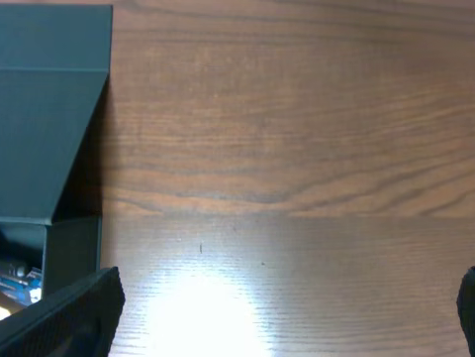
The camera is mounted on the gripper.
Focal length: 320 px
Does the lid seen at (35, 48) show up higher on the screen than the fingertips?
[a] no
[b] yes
[b]

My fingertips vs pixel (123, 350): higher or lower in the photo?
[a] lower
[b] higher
[b]

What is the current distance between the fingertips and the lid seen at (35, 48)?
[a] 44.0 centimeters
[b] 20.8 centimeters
[a]

